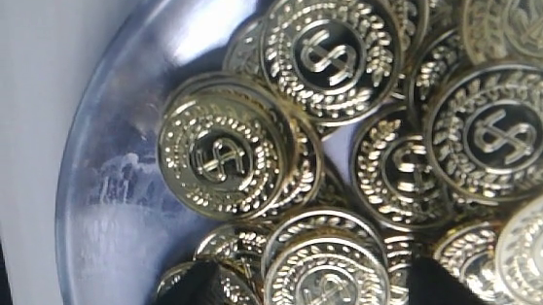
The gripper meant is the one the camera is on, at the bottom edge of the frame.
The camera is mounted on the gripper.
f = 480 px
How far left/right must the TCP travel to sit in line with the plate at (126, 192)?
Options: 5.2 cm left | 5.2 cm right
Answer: 5.2 cm left
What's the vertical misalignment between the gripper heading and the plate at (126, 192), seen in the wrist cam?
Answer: 1.9 cm up.
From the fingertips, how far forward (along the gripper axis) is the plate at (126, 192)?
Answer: 2.3 cm.
